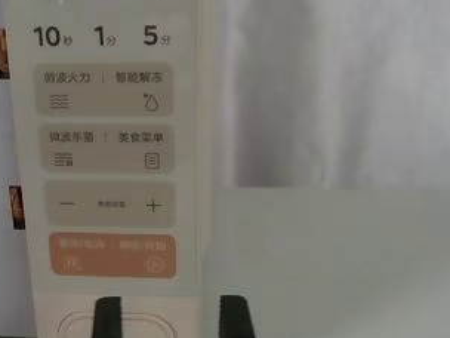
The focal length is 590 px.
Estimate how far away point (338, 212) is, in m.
0.485
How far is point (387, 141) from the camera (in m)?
0.595
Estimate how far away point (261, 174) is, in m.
0.631
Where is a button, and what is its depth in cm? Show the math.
Location: (89, 203)
Endpoints: (46, 203), (173, 203)
Apparent size = 173 - 46 = 127 px
Physical size ≈ 5.8 cm
Depth = focal length * physical size / apparent size = 590 * 5.8 / 127 = 26.9 cm
